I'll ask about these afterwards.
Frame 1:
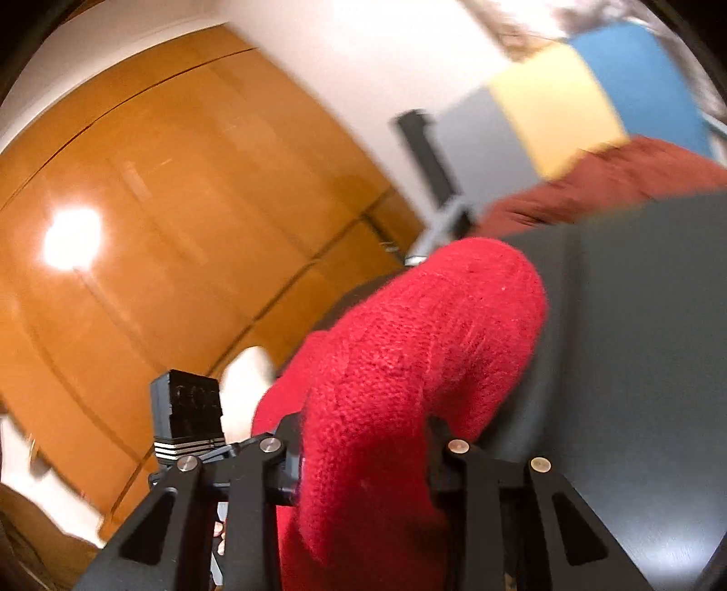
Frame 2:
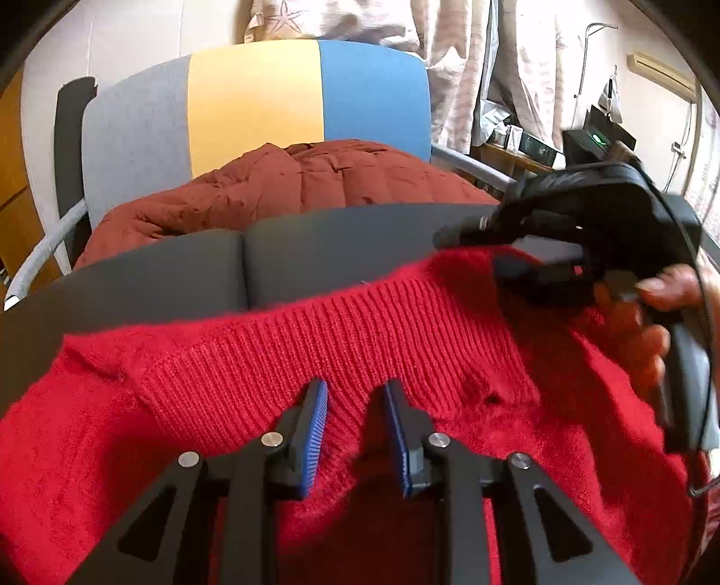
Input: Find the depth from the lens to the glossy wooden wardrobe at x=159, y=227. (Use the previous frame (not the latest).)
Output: 86.1 centimeters
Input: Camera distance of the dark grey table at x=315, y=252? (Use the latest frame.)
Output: 23.8 centimeters
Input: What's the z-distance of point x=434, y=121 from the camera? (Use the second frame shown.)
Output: 87.9 centimeters
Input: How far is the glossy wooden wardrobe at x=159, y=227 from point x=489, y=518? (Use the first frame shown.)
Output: 124.1 centimeters
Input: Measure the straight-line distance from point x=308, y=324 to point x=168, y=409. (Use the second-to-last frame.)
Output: 103.8 centimeters
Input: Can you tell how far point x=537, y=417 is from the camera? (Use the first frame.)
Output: 22.7 centimeters
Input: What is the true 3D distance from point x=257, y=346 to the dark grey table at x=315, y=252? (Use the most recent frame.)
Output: 13.8 centimeters
